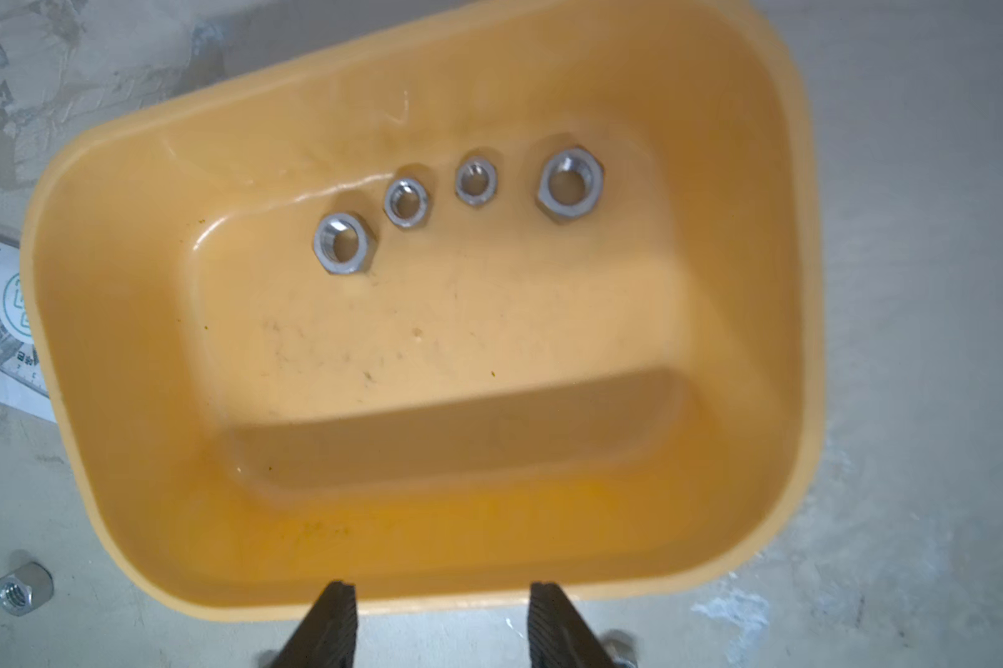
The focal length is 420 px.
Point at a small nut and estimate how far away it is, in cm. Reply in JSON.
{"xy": [342, 227], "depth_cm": 18.7}
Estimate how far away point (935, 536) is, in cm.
17.8
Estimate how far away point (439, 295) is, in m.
0.189
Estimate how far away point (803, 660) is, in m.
0.195
